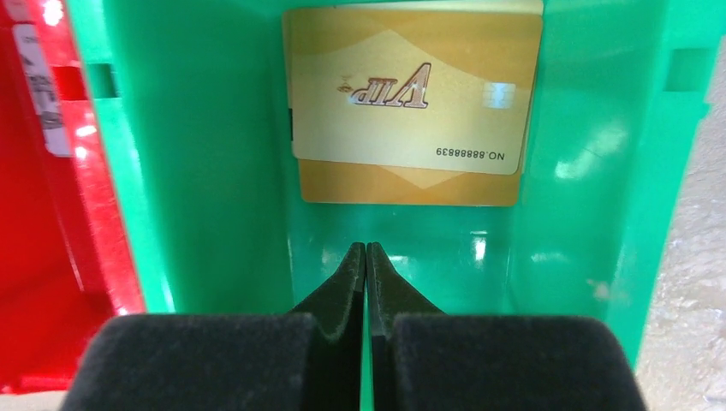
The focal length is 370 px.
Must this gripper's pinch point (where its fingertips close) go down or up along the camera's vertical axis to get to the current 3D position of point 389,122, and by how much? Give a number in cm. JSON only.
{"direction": "up", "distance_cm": 4.8}

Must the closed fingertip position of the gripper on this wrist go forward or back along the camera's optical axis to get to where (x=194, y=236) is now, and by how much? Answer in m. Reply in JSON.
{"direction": "back", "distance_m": 0.049}

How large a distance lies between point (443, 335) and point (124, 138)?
81 millimetres

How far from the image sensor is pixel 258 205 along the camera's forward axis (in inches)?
5.43

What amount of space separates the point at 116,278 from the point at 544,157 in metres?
0.132

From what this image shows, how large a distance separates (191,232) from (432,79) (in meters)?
0.093

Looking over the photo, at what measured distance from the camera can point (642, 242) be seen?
3.00 inches

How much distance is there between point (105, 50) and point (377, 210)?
10.8 centimetres

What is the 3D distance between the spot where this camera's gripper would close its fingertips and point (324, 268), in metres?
0.033

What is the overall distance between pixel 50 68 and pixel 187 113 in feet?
0.091

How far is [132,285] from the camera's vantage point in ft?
0.315

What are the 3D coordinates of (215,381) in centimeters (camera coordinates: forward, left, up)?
(3.1, 1.3, -1.4)

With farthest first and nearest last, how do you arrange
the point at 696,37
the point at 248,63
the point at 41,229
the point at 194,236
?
1. the point at 41,229
2. the point at 248,63
3. the point at 194,236
4. the point at 696,37

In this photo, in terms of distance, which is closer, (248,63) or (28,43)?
(248,63)

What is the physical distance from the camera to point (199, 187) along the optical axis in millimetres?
101

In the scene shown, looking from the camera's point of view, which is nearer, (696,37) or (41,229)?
(696,37)

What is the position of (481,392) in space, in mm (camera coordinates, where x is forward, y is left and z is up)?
(30, -9, -15)

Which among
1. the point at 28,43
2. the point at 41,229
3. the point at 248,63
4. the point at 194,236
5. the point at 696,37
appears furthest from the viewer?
the point at 41,229

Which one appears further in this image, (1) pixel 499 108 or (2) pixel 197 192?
(1) pixel 499 108

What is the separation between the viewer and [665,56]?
0.065m

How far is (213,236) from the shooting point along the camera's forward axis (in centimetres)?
10.9

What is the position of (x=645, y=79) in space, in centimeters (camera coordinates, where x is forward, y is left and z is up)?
(6.9, -5.2, 2.5)

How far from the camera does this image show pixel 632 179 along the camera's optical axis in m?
0.074

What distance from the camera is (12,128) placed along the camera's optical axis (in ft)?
0.522

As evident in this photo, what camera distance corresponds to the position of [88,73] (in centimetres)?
7.7

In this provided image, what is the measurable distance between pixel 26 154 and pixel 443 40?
7.33 inches

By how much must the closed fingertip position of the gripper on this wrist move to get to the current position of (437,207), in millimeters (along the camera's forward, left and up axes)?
(7, -30, 17)
